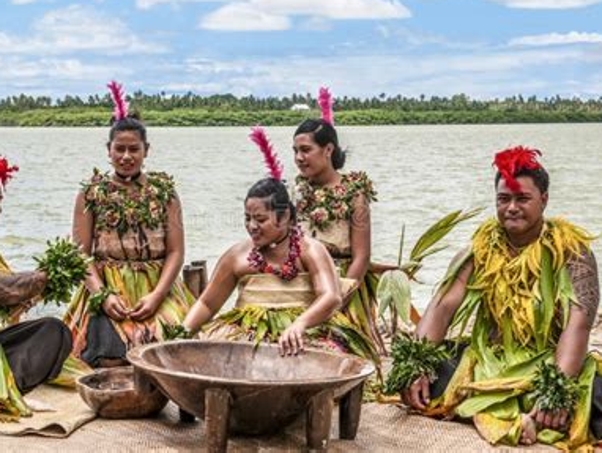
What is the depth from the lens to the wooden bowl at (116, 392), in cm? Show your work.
Edges: (80, 396), (160, 390)
Actual span parallel to the image plane ≈ 33.6 cm
Span in pixels = √((160 - 80)² + (396 - 390)²) = 80 px
Focal length ≈ 1240 px
Depth = focal length × actual span / span in pixels = 1240 × 33.6 / 80 = 520.8 cm
